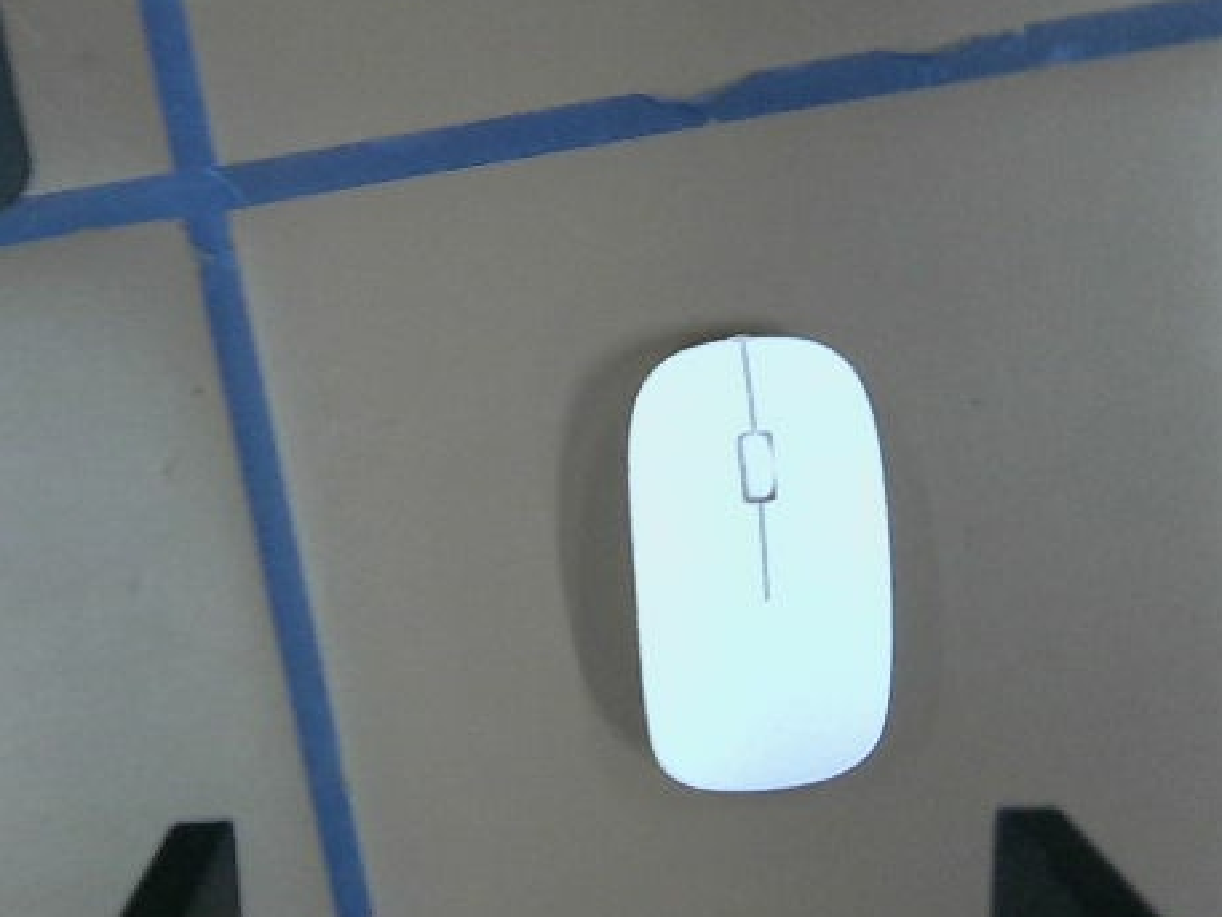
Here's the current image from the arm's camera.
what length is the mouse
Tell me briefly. 114 mm end to end.
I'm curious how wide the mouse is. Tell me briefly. Close to 60 mm.
